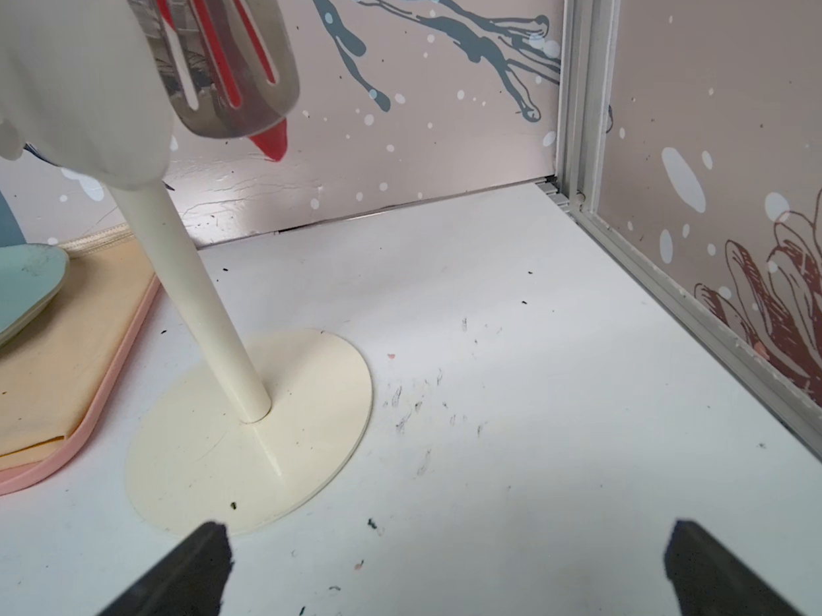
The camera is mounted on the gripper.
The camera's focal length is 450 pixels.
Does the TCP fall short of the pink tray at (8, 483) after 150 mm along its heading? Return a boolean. False
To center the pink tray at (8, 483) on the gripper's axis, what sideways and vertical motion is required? 232 mm to the left, then 102 mm down.
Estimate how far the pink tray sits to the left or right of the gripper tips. 232 mm to the left.
